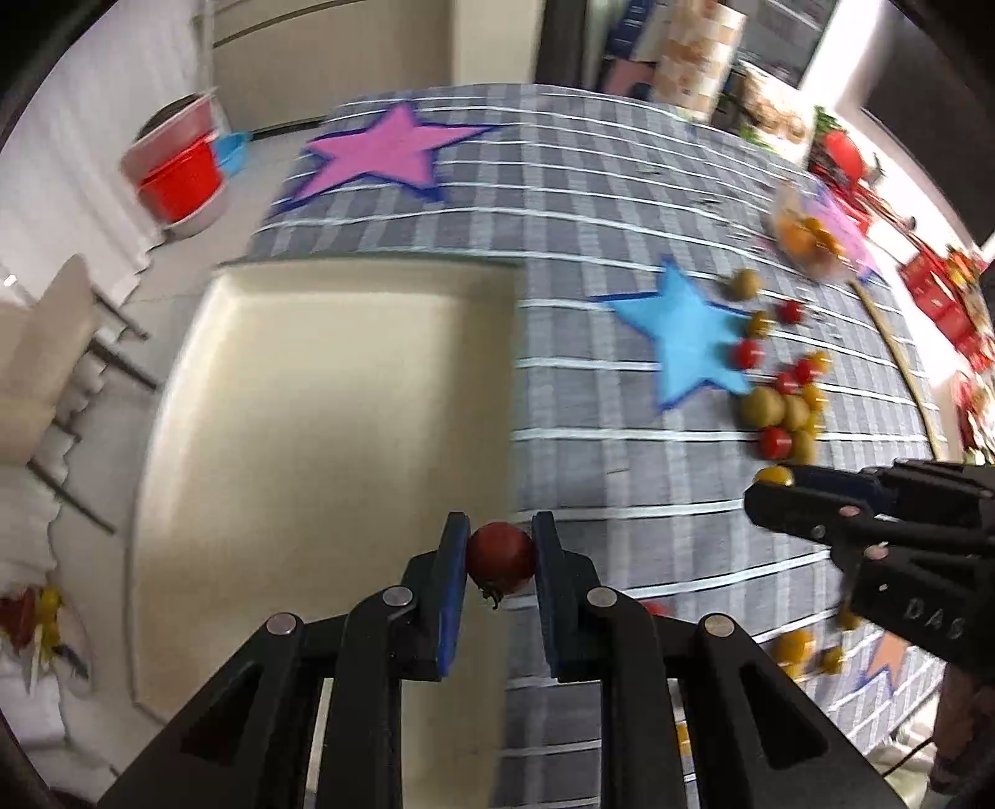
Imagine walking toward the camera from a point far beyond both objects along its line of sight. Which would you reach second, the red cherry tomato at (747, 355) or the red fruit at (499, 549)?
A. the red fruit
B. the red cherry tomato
A
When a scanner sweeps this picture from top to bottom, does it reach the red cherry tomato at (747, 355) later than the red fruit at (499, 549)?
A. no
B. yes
A
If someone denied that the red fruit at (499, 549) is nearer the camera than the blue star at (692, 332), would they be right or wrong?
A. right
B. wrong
B
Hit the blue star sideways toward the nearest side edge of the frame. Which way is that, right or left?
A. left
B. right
B
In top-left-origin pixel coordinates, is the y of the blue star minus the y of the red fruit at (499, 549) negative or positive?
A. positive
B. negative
B
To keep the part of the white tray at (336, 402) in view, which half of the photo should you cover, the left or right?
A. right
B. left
A
